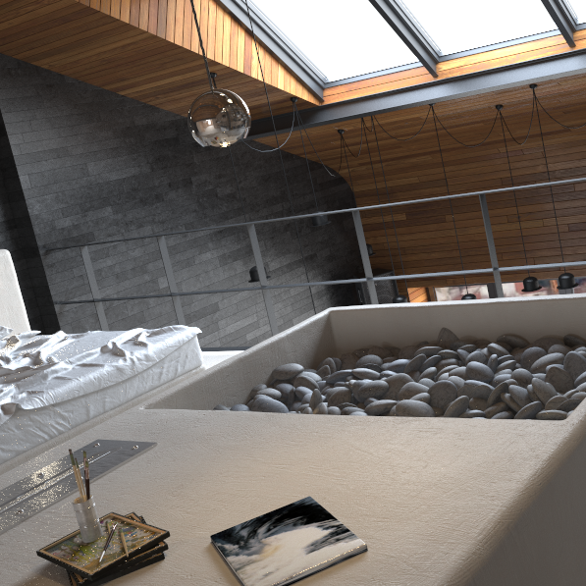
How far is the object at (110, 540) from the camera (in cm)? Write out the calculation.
Edge pixels: (119, 522), (99, 566)
Physical span ≈ 11.4 cm
Apparent span = √((119 - 99)² + (566 - 522)²) = 48 px
Focal length ≈ 870 px
Distance from the camera = focal length × physical span / apparent span = 870 × 11.4 / 48 = 206.6 cm
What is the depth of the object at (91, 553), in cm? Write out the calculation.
Edge pixels: (37, 554), (169, 533)
Physical span ≈ 32.2 cm
Apparent span = √((169 - 37)² + (554 - 533)²) = 134 px
Distance from the camera = focal length × physical span / apparent span = 870 × 32.2 / 134 = 209.1 cm
